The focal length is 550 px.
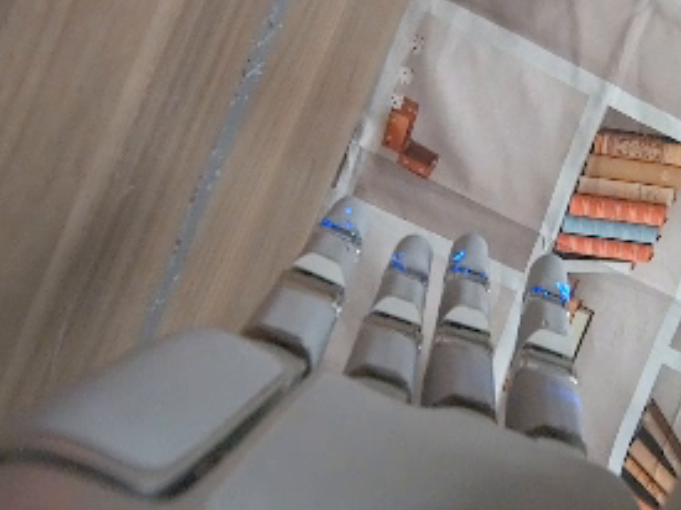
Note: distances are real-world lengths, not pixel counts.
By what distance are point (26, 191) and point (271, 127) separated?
6.54 inches

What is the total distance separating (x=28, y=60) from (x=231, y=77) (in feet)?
0.359

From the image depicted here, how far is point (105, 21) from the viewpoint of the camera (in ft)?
0.603

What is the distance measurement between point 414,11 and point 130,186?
37.0 centimetres

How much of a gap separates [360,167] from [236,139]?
251 mm

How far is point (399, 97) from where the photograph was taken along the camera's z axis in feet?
1.731

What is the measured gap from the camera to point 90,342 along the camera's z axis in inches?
10.02

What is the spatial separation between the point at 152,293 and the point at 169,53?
10.9cm

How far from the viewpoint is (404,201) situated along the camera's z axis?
53.5cm

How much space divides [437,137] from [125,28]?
369 millimetres

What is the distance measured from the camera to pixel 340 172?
0.535m

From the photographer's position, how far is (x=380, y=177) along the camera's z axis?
0.537 metres

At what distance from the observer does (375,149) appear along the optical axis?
1.757 ft

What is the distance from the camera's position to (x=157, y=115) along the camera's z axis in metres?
0.228

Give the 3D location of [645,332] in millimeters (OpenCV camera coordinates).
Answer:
(308, 73, 502)

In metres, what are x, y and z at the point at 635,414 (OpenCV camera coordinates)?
(0.304, 0.155, 0.513)

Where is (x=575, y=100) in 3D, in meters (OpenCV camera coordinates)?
(0.224, -0.139, 0.496)

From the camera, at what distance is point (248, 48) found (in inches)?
10.60
